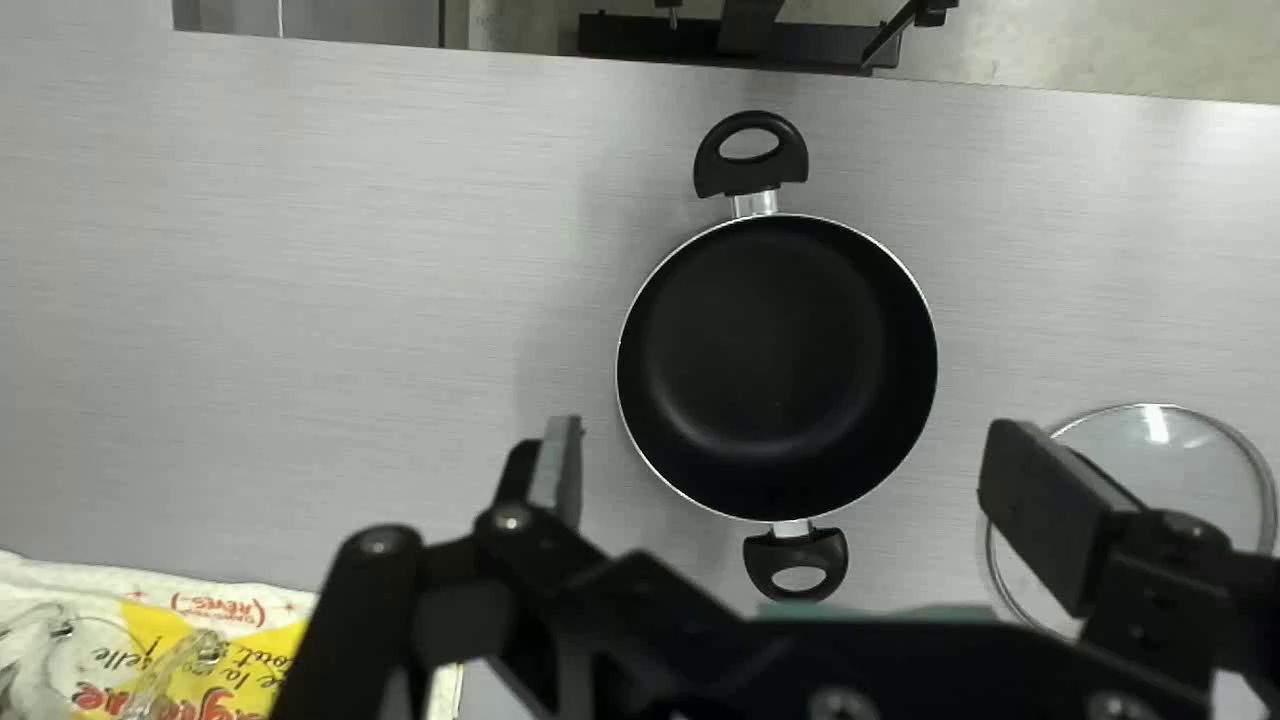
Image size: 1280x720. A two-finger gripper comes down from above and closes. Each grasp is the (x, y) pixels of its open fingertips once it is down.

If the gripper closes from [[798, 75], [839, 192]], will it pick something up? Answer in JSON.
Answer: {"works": false, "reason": "slips"}

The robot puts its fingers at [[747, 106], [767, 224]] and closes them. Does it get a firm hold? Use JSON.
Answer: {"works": true}

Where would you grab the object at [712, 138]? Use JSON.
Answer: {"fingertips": [[723, 114], [773, 224]]}

